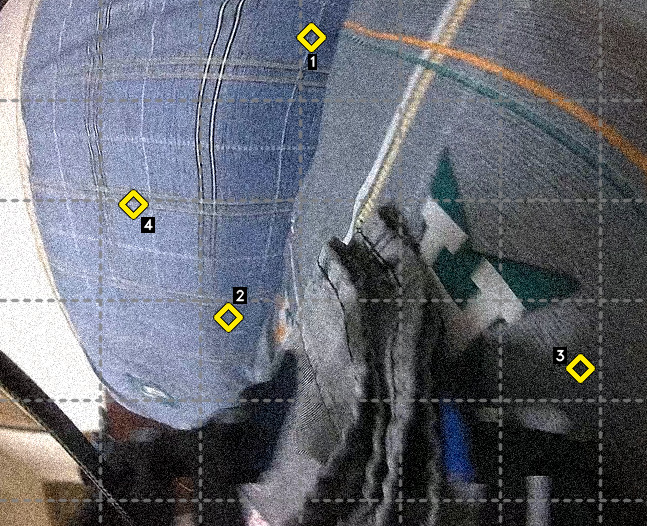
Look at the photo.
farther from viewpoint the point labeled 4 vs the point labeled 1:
the point labeled 4
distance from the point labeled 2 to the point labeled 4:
9.2 inches
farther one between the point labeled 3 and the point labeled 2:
the point labeled 2
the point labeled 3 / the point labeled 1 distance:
12.4 inches
